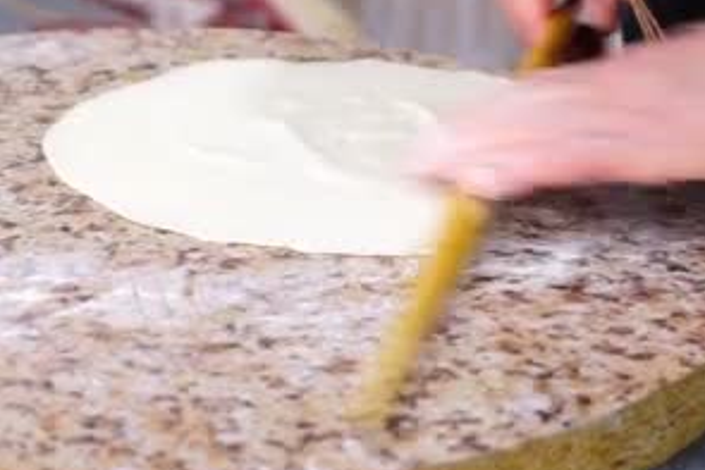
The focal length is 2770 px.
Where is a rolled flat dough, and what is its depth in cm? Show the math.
Pixel: (268, 151)
Endpoints: (48, 156), (503, 84)
Span in the image = √((503 - 48)² + (156 - 84)²) = 461 px
Actual span ≈ 24.1 cm
Depth = focal length × actual span / span in the image = 2770 × 24.1 / 461 = 144.8 cm
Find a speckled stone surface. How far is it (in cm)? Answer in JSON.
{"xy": [99, 308], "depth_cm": 128.0}
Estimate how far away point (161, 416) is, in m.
1.20
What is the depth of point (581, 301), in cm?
130.8
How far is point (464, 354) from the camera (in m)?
1.26
